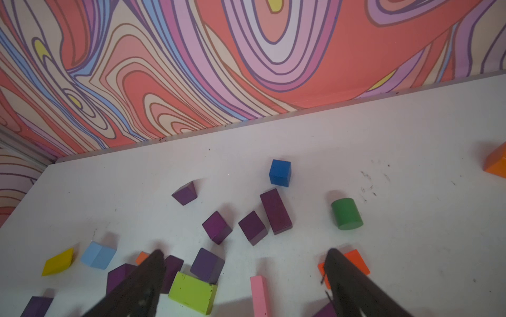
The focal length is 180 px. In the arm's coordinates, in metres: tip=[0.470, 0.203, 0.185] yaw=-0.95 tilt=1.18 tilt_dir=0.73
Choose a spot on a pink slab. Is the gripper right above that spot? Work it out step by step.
Pink slab: pixel (258, 293)
Where the gripper would land: (278, 294)
Gap right in the picture: about -0.021 m
Gap up in the picture: about -0.001 m
Picture right, in the arm's axes = (cos(yaw), sin(yaw)) = (cos(-0.95), sin(-0.95)) = (0.582, -0.813)
Picture up, in the arm's axes = (-sin(yaw), cos(yaw)) = (0.813, 0.582)
Move = gap right * picture right + gap up * picture up = -0.021 * (0.582, -0.813) + (-0.001) * (0.813, 0.582) = (-0.013, 0.016) m
Target = tip + move = (0.470, 0.203) + (-0.013, 0.016) = (0.457, 0.219) m
Distance to move = sqrt((-0.013)^2 + 0.016^2) = 0.021 m
Lined up (within 0.02 m)? 0.021 >= 0.02, so no
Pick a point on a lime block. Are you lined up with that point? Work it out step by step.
Lime block: pixel (191, 291)
Where the gripper would land: (278, 294)
Gap right in the picture: about -0.114 m
Gap up in the picture: about 0.003 m
Picture right, in the arm's axes = (cos(yaw), sin(yaw)) = (cos(-0.95), sin(-0.95)) = (0.582, -0.813)
Picture up, in the arm's axes = (-sin(yaw), cos(yaw)) = (0.813, 0.582)
Move = gap right * picture right + gap up * picture up = -0.114 * (0.582, -0.813) + 0.003 * (0.813, 0.582) = (-0.064, 0.094) m
Target = tip + move = (0.470, 0.203) + (-0.064, 0.094) = (0.406, 0.297) m
Distance to move = sqrt((-0.064)^2 + 0.094^2) = 0.114 m
Lined up (within 0.02 m)? 0.114 >= 0.02, so no
